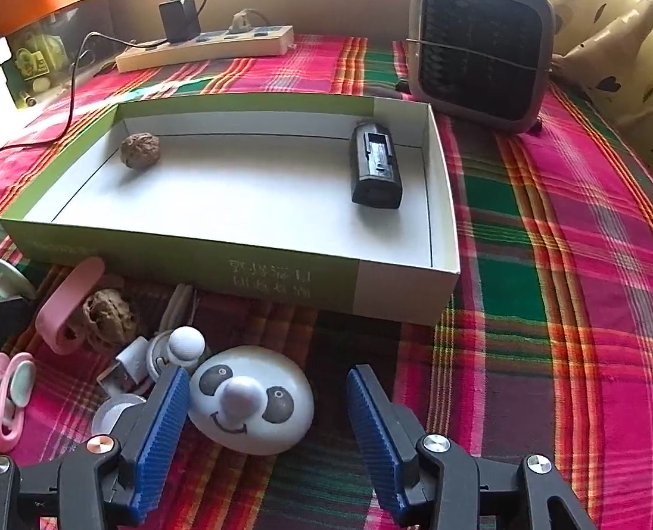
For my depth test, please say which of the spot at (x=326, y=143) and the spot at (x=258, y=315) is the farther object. the spot at (x=326, y=143)
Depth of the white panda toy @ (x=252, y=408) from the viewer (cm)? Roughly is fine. 10 cm
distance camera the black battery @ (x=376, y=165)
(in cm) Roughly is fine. 19 cm
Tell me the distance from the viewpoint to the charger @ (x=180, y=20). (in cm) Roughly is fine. 39 cm
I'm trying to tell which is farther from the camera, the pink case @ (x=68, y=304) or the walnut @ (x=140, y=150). the walnut
